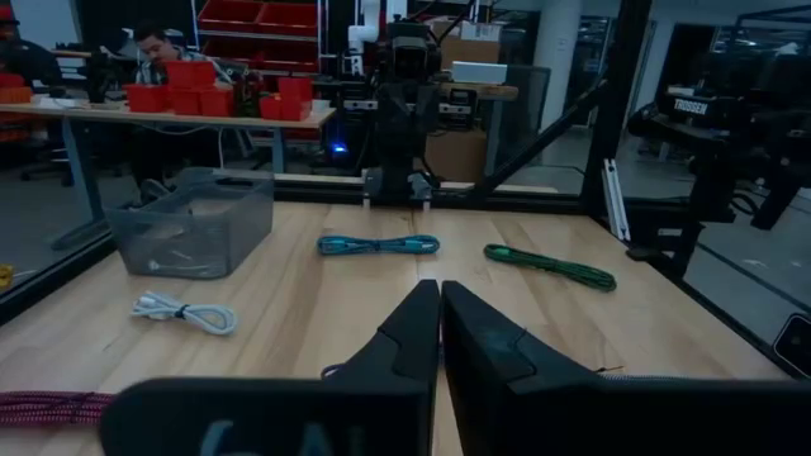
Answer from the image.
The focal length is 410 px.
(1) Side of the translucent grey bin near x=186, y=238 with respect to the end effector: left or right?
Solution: Left, I think.
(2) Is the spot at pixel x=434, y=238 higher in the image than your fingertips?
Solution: Yes.
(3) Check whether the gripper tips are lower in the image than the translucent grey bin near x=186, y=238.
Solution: Yes.
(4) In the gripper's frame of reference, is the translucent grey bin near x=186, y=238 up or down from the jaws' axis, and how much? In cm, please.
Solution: Shift 10.7 cm down.
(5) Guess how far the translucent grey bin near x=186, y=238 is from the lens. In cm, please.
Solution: Somewhere near 45.5 cm.
